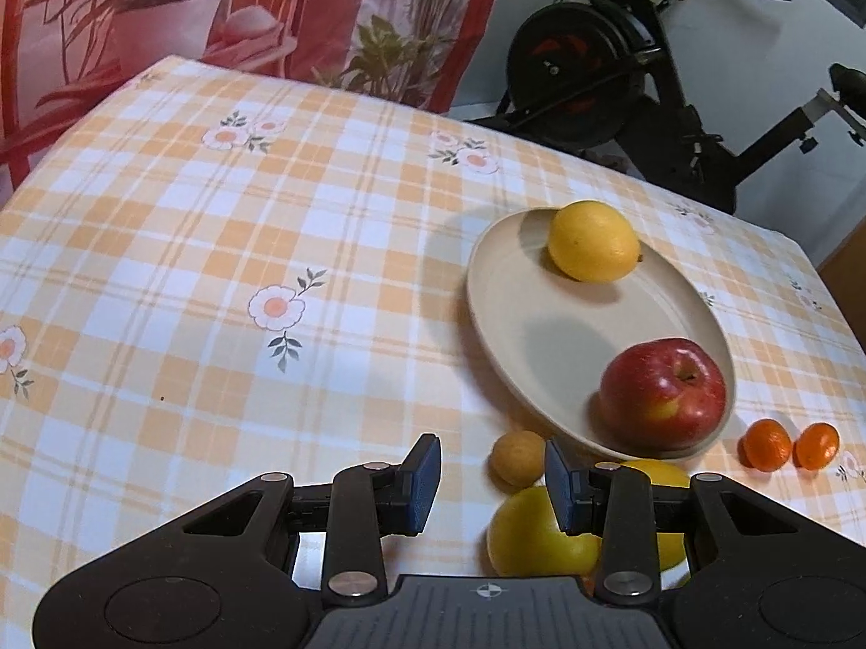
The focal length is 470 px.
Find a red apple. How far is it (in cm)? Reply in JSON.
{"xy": [661, 396], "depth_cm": 21.3}
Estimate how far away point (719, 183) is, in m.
1.100
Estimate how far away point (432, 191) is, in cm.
33.9
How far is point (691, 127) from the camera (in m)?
0.961
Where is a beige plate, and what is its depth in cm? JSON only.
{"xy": [550, 331], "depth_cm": 28.7}
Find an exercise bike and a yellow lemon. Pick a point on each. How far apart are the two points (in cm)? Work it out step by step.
Exercise bike: pixel (581, 63), depth ≈ 118.0 cm
Yellow lemon: pixel (592, 240), depth ≈ 28.8 cm
Offset across the image ≈ 76.1 cm
Depth offset = 118.0 - 28.8 = 89.2 cm
Straight-line distance = √(offset across the image² + depth offset²) = √(76.1² + 89.2²) = 117.3 cm
